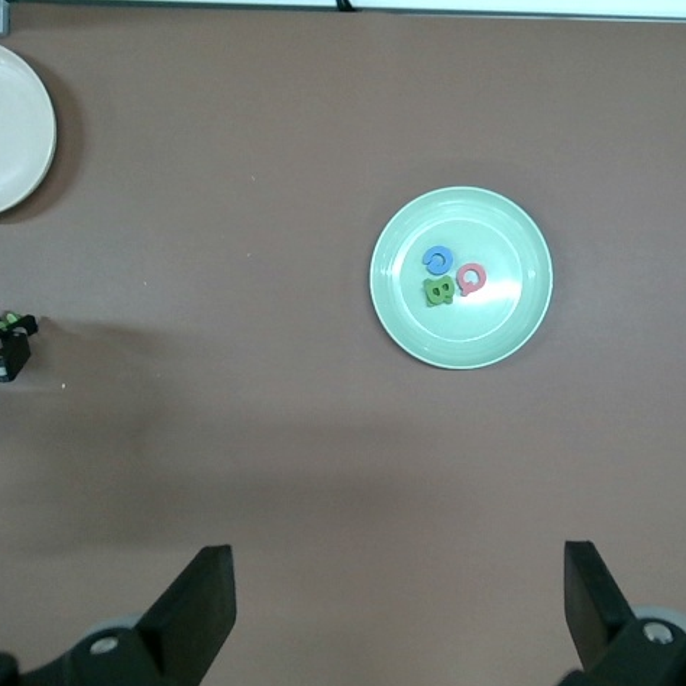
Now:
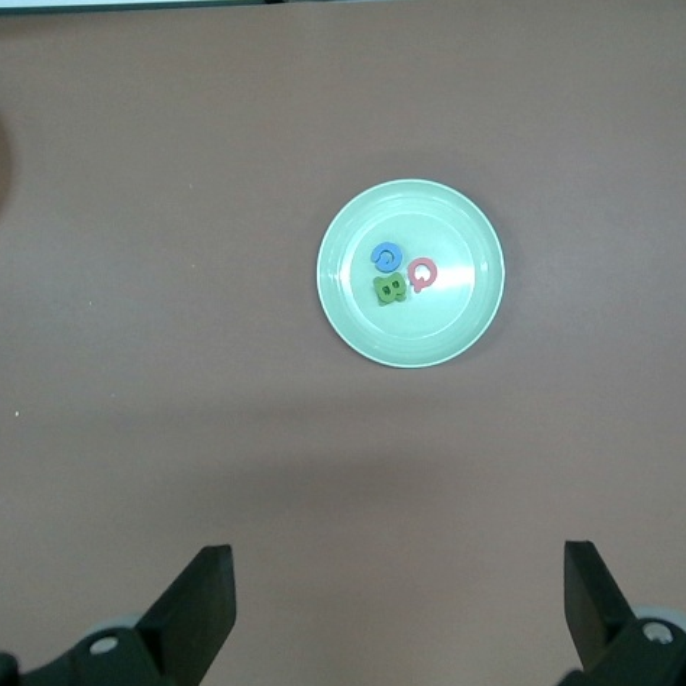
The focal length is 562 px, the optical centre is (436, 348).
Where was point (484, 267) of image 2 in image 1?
[532, 276]
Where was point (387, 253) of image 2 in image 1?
[438, 257]
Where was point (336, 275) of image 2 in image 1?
[388, 274]
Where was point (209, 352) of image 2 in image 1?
[257, 339]
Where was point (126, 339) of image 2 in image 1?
[177, 321]
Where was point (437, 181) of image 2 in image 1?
[493, 190]
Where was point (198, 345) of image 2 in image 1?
[247, 331]
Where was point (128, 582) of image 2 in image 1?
[157, 560]
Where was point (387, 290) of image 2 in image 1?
[436, 291]
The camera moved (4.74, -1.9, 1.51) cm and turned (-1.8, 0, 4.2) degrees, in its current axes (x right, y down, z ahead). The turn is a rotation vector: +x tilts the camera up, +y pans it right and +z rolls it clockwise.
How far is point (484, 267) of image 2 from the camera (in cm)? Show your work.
Same point in image 1: (532, 276)
Lens distortion: small
Without the rotation = (532, 276) rotated by (1.8, 0, -4.2) degrees = (526, 251)
Disparity in x = 526 - 484 = 42 px
Pixels from centre = 526 - 436 = 90 px
Depth = (focal length * move right - pixels from centre * move ahead) / disparity = (562 * 4.74 - 90 * 1.51) / 42 = (2663.88 - 135.9) / 42 = 2527.98 / 42 = 60.2 cm
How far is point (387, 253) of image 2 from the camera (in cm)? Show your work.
Same point in image 1: (438, 257)
Lens distortion: small
Without the rotation = (438, 257) rotated by (1.8, 0, -4.2) degrees = (431, 239)
Disparity in x = 431 - 387 = 44 px
Pixels from centre = 431 - 436 = -5 px
Depth = (focal length * move right - pixels from centre * move ahead) / disparity = (562 * 4.74 - (-5) * 1.51) / 44 = (2663.88 - (-7.55)) / 44 = 2671.43 / 44 = 60.7 cm
